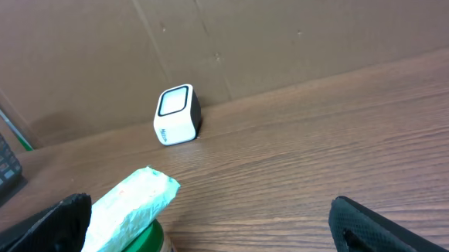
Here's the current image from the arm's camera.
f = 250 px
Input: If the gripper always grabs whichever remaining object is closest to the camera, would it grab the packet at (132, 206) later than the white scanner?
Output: No.
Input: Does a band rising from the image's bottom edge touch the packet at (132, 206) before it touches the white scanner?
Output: Yes.
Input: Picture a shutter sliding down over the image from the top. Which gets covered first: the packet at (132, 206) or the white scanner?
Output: The white scanner.
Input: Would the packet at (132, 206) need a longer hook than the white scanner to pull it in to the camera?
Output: No.
